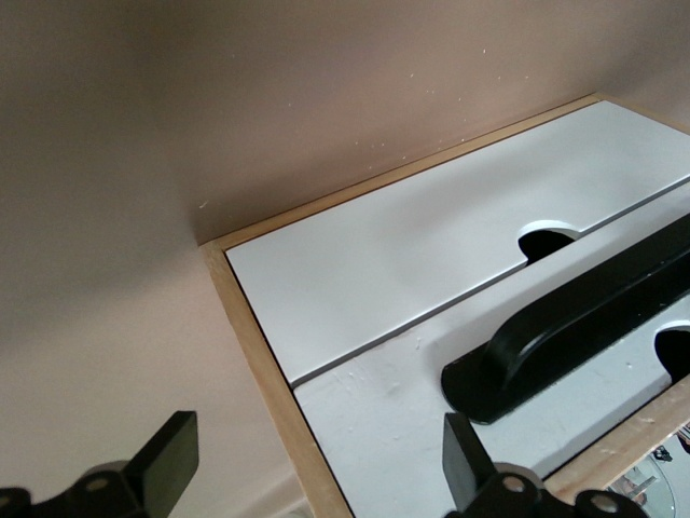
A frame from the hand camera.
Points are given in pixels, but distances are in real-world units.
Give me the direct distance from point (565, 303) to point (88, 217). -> The Euclidean distance from point (565, 303) to point (88, 217) measures 0.234 meters.
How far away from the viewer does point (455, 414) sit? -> Point (455, 414) appears at a camera distance of 0.143 meters.
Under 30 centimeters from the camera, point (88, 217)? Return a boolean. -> True
